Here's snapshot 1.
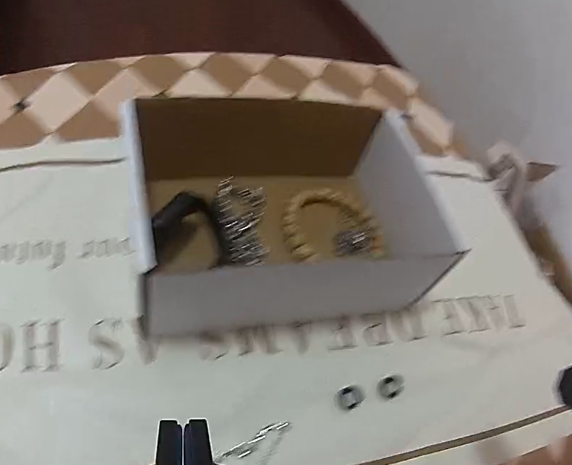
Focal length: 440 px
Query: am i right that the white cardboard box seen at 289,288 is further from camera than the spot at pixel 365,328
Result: No
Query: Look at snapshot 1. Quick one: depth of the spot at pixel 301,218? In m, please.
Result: Looks like 0.316 m.
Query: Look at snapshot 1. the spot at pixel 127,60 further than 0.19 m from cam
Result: Yes
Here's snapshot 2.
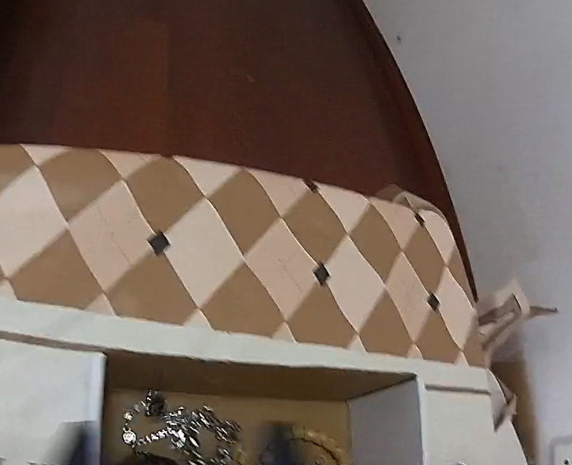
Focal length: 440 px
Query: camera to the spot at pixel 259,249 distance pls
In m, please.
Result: The spot at pixel 259,249 sits about 0.312 m away.
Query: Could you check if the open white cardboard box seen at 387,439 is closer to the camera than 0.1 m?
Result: No
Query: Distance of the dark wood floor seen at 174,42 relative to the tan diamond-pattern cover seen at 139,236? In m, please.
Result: approx 0.991 m
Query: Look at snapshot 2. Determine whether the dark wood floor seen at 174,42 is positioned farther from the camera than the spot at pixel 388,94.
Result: No
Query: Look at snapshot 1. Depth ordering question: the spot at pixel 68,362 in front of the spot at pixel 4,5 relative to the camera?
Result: Yes
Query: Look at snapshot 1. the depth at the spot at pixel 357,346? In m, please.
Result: Close to 0.271 m.
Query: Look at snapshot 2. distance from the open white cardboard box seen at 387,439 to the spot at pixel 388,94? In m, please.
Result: They're about 1.370 m apart.
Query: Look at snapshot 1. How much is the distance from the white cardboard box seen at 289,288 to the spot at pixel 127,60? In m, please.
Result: I'd say 0.287 m.
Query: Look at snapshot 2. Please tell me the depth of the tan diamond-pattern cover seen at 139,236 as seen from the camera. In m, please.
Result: About 0.274 m.
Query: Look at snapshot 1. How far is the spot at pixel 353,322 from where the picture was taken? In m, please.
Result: I'd estimate 0.281 m.
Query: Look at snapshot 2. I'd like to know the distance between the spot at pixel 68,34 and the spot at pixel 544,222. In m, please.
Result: My estimate is 1.201 m.
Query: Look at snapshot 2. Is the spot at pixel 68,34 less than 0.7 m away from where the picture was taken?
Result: No
